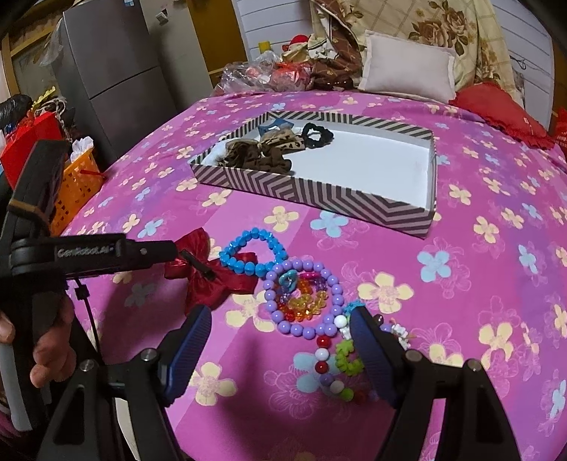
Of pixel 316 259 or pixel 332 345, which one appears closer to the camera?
pixel 332 345

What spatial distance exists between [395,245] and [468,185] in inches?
7.21

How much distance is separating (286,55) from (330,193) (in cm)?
106.8

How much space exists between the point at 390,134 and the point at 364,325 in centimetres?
36.0

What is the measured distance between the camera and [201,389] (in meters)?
0.14

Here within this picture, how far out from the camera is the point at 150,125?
117.7cm

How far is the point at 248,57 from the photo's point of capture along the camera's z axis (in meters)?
1.09

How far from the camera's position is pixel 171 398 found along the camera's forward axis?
0.187 feet

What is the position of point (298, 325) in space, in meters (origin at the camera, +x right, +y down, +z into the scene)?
(0.011, 0.070, 0.159)

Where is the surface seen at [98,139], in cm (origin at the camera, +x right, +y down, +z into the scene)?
(-109.6, -57.7, 96.3)

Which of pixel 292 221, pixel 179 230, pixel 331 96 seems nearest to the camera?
pixel 292 221

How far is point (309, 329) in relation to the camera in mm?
155

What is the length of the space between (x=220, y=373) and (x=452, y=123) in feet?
2.18

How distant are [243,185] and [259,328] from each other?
0.19m

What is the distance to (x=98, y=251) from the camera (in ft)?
0.34

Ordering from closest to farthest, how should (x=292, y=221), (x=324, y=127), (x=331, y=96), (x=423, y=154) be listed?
(x=292, y=221)
(x=423, y=154)
(x=324, y=127)
(x=331, y=96)

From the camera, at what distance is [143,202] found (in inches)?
14.00

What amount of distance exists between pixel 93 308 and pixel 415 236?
1.270 ft

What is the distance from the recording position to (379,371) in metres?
0.07

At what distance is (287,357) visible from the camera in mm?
149

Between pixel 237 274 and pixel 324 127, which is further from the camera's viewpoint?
pixel 324 127

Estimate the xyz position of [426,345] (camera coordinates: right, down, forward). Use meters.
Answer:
(0.108, 0.083, 0.131)

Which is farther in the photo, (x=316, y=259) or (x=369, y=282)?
(x=316, y=259)
